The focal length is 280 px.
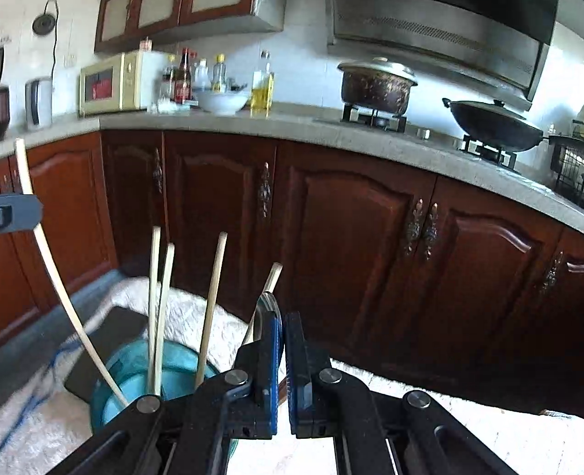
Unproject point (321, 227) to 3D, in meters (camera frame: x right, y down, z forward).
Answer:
(0.079, -0.026, 0.747)

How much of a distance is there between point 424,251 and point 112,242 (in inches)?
49.98

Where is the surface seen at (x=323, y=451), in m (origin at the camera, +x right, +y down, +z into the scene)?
(0.039, 0.237, 0.247)

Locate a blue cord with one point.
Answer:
[24,409]

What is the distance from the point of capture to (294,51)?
3.489 feet

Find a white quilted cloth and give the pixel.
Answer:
(532, 450)

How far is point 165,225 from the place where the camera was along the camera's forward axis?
956 mm

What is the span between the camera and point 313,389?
0.250 feet

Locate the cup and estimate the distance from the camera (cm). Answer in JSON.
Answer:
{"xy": [144, 377], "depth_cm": 20.1}

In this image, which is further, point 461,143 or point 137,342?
point 461,143

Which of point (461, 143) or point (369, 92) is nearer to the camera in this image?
point (461, 143)

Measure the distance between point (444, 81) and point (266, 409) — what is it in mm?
1251

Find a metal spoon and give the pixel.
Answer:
(265, 306)

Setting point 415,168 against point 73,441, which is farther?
point 415,168

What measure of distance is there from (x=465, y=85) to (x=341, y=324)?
1050mm

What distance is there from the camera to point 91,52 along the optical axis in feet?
3.451

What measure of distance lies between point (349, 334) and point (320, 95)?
963 millimetres

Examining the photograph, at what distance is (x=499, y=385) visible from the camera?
0.698 m

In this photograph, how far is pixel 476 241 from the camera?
599mm

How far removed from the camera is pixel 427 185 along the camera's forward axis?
601 millimetres

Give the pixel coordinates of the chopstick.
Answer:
[58, 289]

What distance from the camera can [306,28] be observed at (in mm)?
1000
